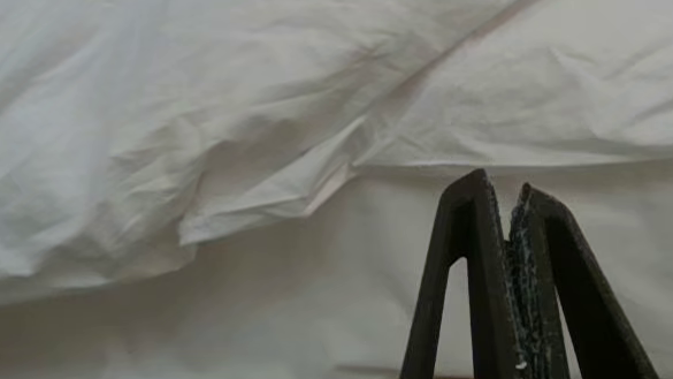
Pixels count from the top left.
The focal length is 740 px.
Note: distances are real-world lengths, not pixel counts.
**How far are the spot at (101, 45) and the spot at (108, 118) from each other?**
5.3 centimeters

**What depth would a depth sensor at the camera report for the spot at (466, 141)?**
48.9 centimeters

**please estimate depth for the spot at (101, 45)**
50.2 centimeters

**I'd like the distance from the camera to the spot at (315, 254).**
55.9 centimeters

